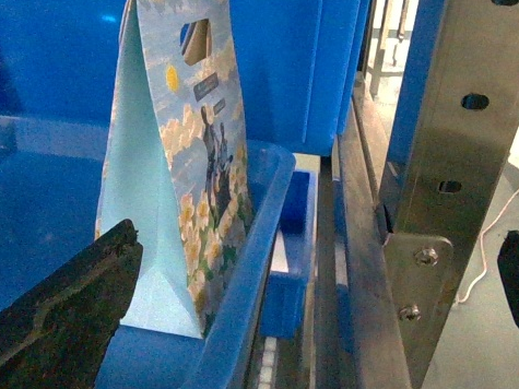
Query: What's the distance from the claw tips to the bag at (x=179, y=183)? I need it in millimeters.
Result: It's 100 mm.
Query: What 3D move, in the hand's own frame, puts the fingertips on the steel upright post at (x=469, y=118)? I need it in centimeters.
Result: Go 7.8 cm right, 2.6 cm down and 10.9 cm forward.
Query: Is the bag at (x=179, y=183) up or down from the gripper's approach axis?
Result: To aim directly at the bag at (x=179, y=183), the end effector must shift, in its own frame, down.
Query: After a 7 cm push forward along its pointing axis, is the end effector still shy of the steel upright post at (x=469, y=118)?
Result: yes
